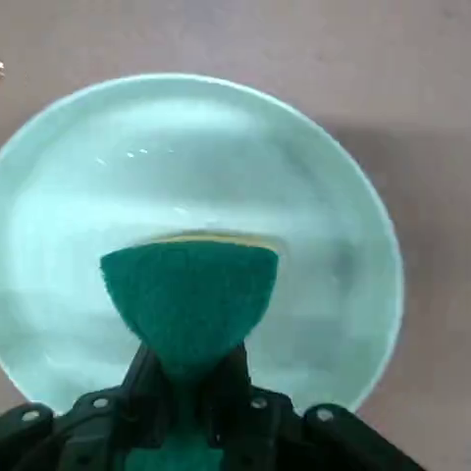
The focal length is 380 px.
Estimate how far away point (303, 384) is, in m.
0.18
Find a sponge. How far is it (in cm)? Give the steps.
Location: (188, 293)
Edges: (117, 309), (266, 309)
Apparent size = 266 - 117 = 149 px
True size: about 5.0 cm
Distance from the camera = focal length * true size / apparent size = 380 * 5.0 / 149 = 12.8 cm
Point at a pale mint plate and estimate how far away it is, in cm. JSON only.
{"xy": [46, 187], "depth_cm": 16.2}
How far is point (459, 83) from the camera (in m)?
0.14
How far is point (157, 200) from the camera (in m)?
0.16
